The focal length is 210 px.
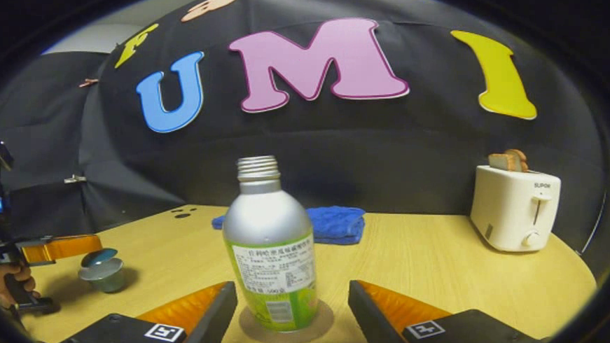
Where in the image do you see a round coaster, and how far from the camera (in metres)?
[323, 317], 0.160 metres

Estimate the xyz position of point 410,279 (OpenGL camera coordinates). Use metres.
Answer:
(0.141, -0.146, -0.211)

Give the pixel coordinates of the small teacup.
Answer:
(105, 277)

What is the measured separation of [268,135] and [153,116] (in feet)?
1.405

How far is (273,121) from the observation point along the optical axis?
47.1 centimetres

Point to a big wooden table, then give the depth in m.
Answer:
[442,277], 0.198 m

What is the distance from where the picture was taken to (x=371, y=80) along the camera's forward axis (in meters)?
0.375

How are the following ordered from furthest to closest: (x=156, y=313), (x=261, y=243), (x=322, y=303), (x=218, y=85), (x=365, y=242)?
(x=218, y=85)
(x=365, y=242)
(x=322, y=303)
(x=261, y=243)
(x=156, y=313)

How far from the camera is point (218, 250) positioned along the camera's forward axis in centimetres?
33.1

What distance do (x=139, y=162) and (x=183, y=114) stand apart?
29.1cm

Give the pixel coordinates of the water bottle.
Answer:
(269, 248)

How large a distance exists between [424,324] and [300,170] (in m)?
0.456

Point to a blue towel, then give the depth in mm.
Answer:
(335,222), 379 mm

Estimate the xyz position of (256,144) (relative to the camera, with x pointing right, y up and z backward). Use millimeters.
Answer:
(-115, 78, -506)

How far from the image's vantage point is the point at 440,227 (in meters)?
0.352

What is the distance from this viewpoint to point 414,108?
36.8 cm

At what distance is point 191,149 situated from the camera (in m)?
0.568

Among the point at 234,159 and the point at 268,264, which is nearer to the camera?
the point at 268,264

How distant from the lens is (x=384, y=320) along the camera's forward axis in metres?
0.073

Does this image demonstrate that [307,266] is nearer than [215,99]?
Yes

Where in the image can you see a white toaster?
(514, 208)

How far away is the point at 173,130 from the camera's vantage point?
1.798ft

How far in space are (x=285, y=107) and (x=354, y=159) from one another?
197 mm
